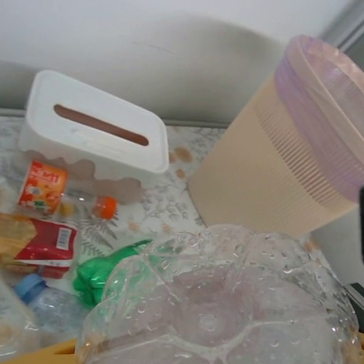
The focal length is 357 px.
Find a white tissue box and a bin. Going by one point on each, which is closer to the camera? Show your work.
White tissue box: at (93, 131), depth ≈ 46.2 cm
Bin: at (269, 180), depth ≈ 50.9 cm
Comparison: 46.2 < 50.9
Closer to the camera: white tissue box
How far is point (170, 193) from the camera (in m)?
0.613
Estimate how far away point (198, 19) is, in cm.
58.1
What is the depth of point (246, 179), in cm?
53.6
